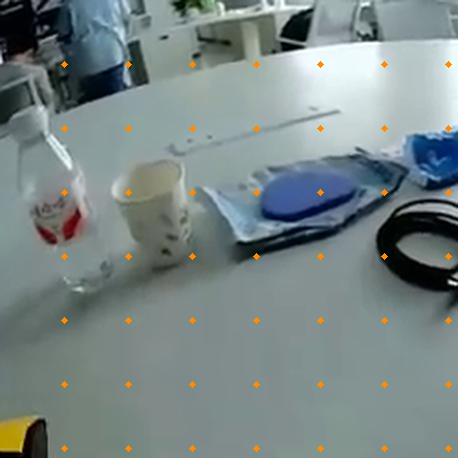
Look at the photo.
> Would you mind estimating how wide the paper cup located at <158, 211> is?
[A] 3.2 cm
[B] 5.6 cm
[B] 5.6 cm
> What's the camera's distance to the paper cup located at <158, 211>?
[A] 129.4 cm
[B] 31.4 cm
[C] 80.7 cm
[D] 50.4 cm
[B] 31.4 cm
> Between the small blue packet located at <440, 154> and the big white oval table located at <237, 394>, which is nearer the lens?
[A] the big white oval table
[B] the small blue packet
[A] the big white oval table
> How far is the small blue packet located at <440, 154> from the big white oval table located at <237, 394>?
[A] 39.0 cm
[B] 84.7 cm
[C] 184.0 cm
[A] 39.0 cm
